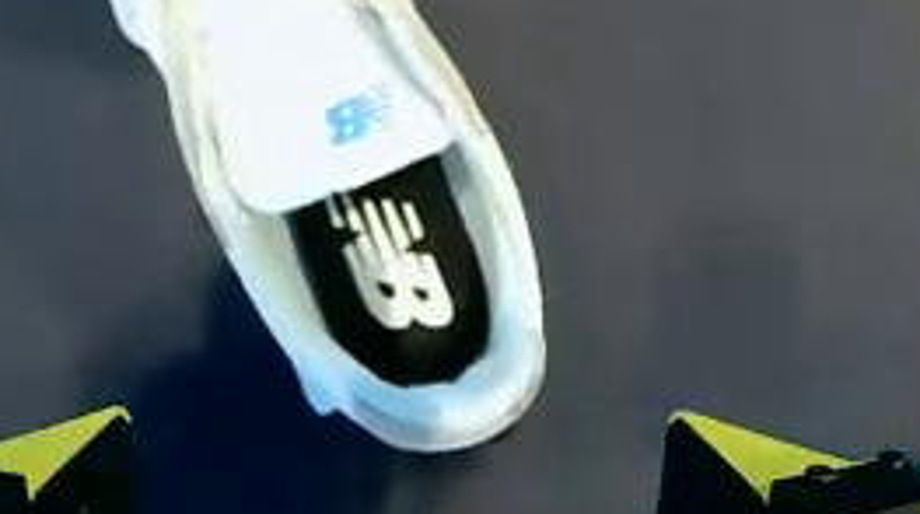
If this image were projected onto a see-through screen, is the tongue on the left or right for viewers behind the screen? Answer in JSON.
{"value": "right"}

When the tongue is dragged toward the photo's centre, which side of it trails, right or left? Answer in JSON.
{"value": "left"}

